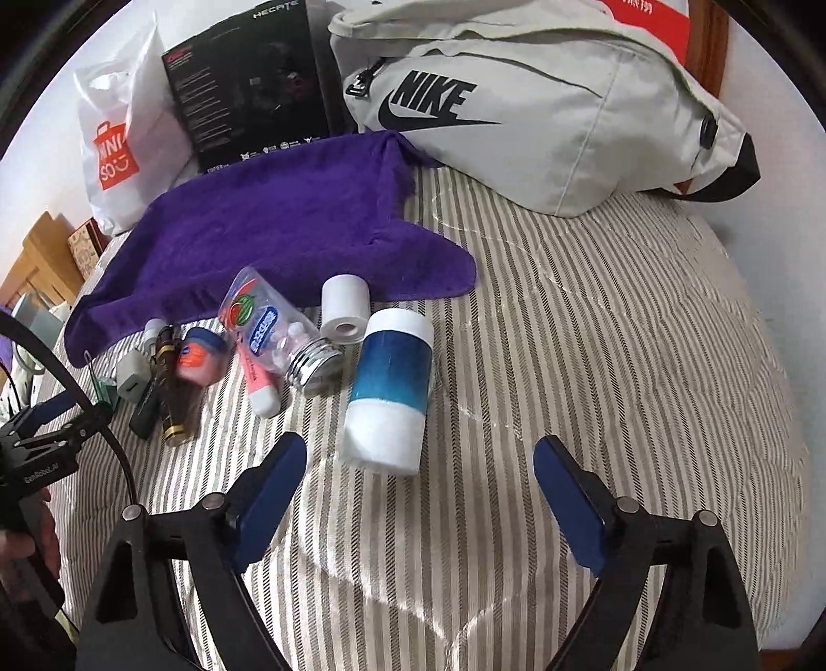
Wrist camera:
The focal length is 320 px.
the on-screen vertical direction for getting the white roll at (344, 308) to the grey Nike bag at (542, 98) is up
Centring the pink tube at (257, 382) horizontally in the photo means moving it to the right.
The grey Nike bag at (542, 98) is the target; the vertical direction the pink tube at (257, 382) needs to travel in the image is up.
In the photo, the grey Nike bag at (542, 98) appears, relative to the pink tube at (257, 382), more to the right.
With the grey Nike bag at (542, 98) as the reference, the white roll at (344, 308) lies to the left in the picture.
